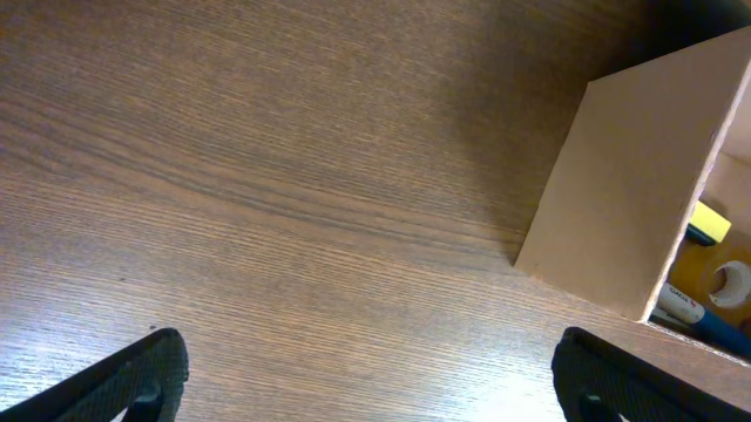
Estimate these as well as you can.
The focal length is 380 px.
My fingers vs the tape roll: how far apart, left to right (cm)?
24.2 to the right
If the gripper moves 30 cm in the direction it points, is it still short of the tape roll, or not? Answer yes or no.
No
